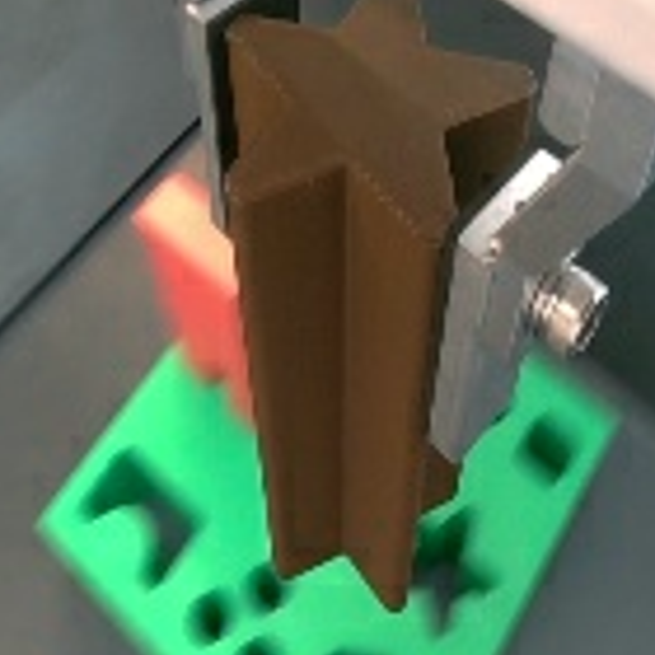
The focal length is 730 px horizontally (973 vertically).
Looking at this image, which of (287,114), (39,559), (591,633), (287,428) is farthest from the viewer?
(39,559)

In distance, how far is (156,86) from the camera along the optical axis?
56.5cm

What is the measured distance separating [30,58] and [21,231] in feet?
0.298

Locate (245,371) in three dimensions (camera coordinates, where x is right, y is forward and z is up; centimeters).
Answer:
(-4.2, 37.2, -1.8)

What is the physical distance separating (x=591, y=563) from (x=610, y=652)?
0.040 m

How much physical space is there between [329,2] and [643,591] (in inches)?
13.67

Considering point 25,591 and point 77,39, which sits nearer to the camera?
point 25,591

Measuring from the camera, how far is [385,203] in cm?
11.3

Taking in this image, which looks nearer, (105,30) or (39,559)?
(39,559)

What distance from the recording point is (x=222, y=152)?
15.3 cm

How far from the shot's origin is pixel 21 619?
42.3cm

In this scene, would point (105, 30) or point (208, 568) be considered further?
point (105, 30)

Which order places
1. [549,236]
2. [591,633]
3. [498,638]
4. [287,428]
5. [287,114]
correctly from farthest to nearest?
[591,633] → [498,638] → [287,428] → [287,114] → [549,236]

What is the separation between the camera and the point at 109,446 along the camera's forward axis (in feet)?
1.357

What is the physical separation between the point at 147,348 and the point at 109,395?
3.5 centimetres

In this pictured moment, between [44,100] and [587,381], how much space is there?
400mm

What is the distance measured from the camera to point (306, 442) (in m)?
0.149

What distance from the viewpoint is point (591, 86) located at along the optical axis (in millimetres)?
96

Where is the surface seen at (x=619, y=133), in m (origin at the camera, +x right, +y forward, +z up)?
(0.037, 0.094, 0.018)

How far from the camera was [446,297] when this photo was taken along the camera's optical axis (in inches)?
4.51

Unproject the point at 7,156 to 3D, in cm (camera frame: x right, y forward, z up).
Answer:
(-22.2, 51.3, 8.8)

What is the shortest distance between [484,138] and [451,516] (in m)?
0.282

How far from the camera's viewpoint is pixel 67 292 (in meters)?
0.521
